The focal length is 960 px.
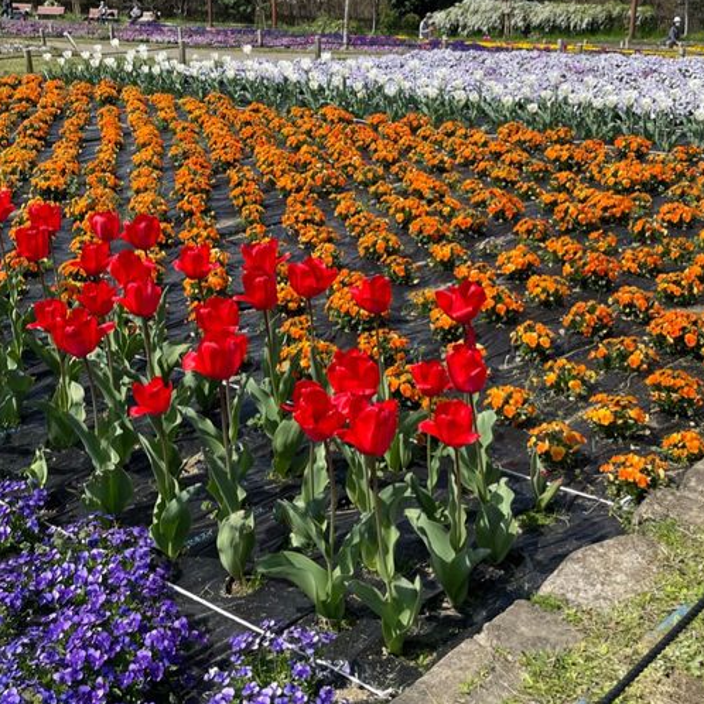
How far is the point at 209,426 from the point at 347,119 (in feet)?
30.1

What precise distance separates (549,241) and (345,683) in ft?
16.0

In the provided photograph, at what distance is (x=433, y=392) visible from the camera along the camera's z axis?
2.91m

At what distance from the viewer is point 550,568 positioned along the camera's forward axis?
364 cm

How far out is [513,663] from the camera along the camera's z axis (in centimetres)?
289

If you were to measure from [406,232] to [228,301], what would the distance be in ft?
16.3

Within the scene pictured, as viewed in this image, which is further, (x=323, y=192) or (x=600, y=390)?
(x=323, y=192)

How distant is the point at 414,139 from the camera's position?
1080 centimetres

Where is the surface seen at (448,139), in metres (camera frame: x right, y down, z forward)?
(1.06, -2.33, 10.61)

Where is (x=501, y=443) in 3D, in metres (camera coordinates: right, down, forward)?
(0.73, 0.44, 4.71)

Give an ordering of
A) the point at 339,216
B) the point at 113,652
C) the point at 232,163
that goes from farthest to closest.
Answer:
1. the point at 232,163
2. the point at 339,216
3. the point at 113,652

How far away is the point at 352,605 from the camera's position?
11.2 feet

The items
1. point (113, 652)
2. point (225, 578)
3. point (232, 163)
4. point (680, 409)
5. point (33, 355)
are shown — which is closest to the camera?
point (113, 652)

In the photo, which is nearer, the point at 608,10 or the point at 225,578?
the point at 225,578

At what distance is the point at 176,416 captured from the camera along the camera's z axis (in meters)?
4.27

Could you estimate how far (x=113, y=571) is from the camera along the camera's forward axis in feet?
10.8

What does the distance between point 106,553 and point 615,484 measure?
7.03 ft

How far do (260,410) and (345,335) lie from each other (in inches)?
56.0

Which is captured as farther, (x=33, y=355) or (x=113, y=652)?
(x=33, y=355)

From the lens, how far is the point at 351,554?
10.6 feet

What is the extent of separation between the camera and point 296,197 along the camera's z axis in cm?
861

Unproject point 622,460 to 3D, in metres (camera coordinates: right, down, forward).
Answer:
(1.15, 0.46, 4.13)

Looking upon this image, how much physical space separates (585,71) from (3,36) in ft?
87.6
